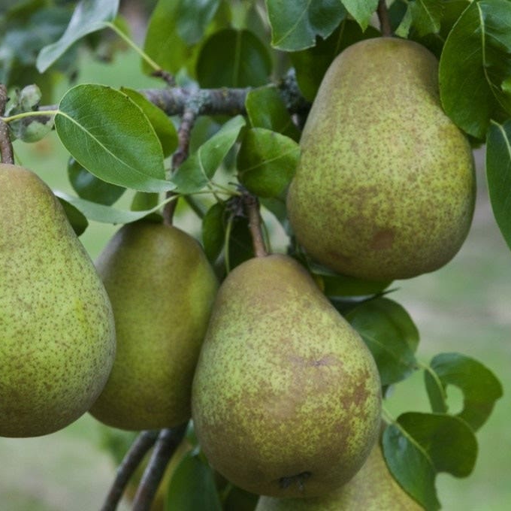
the camera and the pear at pixel (7, 311) more than 100 centimeters apart? Reply YES or NO.
NO.
Depth reading at the green leaf at pixel (110, 137) in cm? Digits only.
57.1
Point (293, 312): less than 100 centimeters from camera? Reply YES or NO.
YES.
Give me the range from the camera to point (304, 188). I need it in cm. Digits only.
62.0
Depth to point (112, 130), please. I need it in cm. Digits only.
57.1
